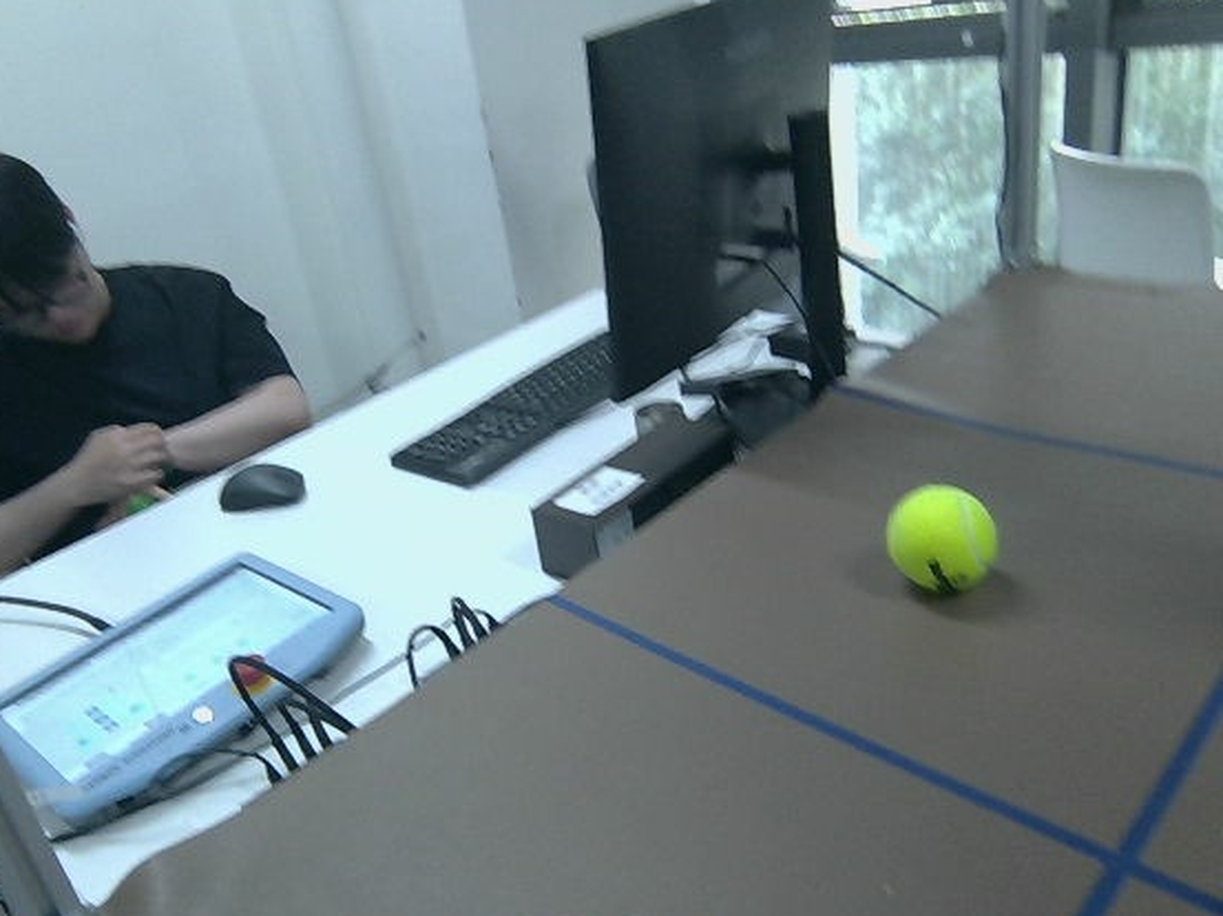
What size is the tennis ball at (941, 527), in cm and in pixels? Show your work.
True size ≈ 7.1 cm
Opposite edges: (941, 485), (941, 591)
Size in pixels = 591 - 485 = 106 px
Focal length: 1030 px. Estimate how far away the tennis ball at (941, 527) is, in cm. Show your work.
Depth = focal length * true size / size in pixels = 1030 * 7.1 / 106 = 69.0 cm
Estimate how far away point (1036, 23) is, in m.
1.051
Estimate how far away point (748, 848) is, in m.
0.533
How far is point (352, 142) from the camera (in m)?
2.394
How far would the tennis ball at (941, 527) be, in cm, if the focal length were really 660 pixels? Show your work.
Depth = focal length * true size / size in pixels = 660 * 7.1 / 106 = 44.2 cm
